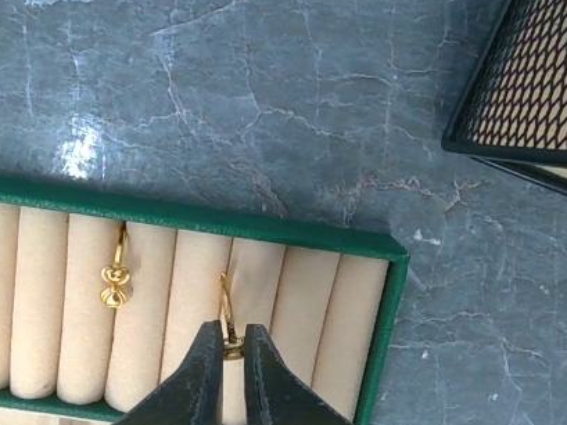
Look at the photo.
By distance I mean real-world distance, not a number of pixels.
> dist the spot at (490,367) to the spot at (480,360)? Reply in plain English.
The distance separating the spot at (490,367) and the spot at (480,360) is roughly 0.5 centimetres.
> Does the spot at (307,147) lie beyond 40 centimetres of the camera? (Y/N)
N
> For this image, determine the depth of the spot at (480,360). Reply in plain English.
From the viewpoint of this photo, the spot at (480,360) is 19.0 centimetres away.
